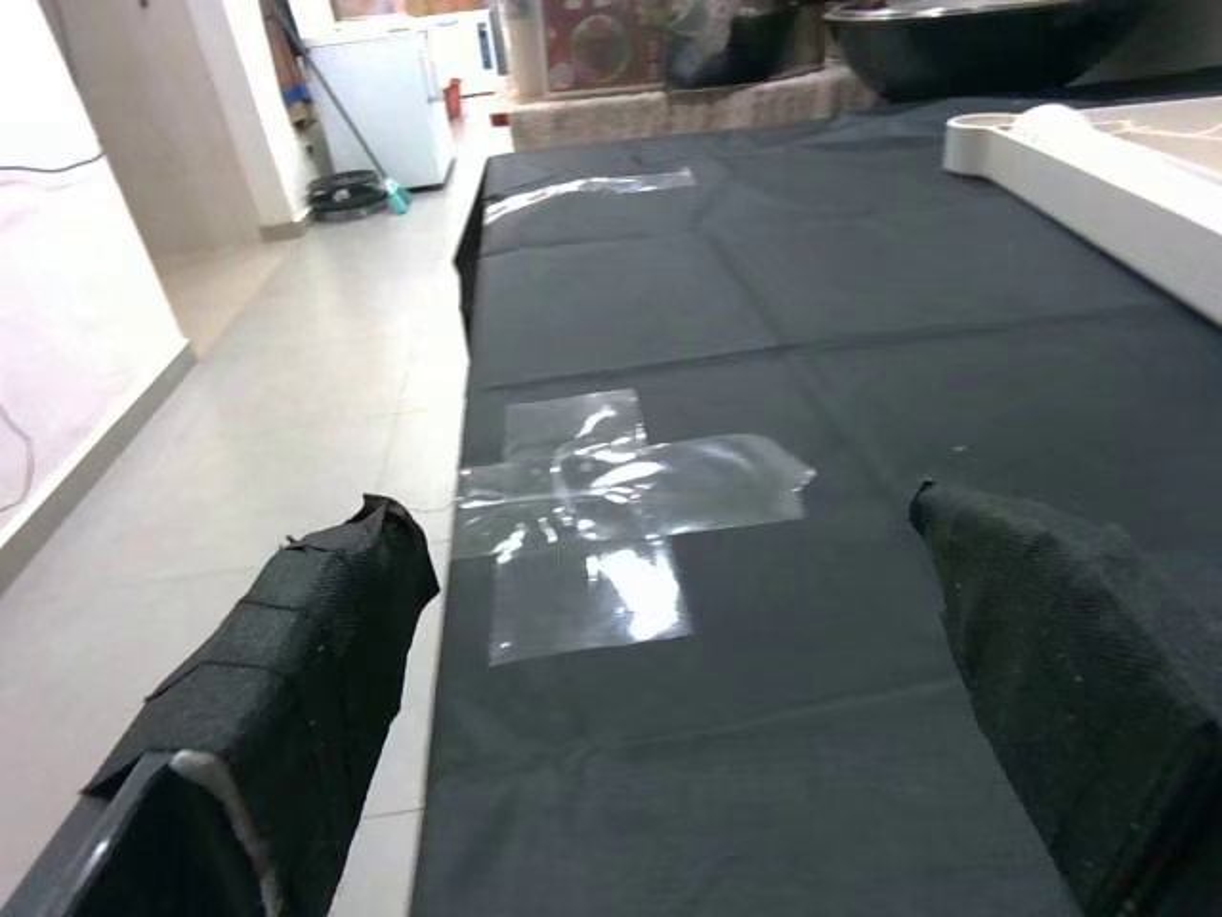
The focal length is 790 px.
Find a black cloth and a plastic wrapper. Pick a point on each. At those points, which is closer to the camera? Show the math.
Black cloth: pixel (1093, 669), depth ≈ 7.0 cm
Plastic wrapper: pixel (575, 516), depth ≈ 29.0 cm
Compare the depths: 7.0 < 29.0
Closer to the camera: black cloth
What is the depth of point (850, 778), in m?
0.191
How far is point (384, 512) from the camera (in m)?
0.092
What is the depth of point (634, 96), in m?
1.248
